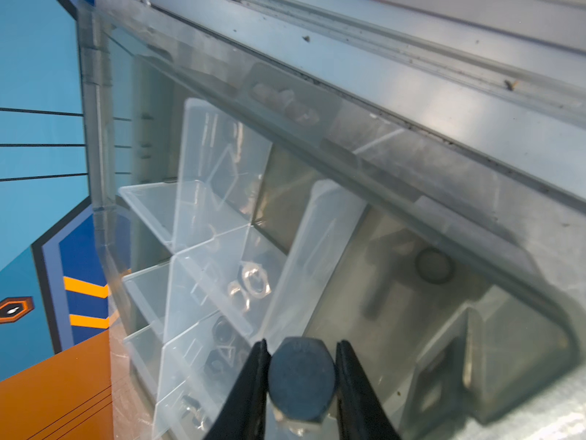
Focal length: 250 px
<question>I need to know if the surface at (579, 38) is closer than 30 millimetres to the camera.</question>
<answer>no</answer>
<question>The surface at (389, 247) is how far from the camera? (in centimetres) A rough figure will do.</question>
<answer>12 centimetres</answer>
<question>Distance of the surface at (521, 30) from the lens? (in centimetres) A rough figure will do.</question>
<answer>9 centimetres</answer>
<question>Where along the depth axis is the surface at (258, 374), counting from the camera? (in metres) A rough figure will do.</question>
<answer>0.07 metres</answer>
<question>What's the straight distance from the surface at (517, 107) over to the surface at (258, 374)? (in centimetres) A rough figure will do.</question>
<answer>13 centimetres</answer>
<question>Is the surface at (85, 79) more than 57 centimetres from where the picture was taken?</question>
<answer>no</answer>
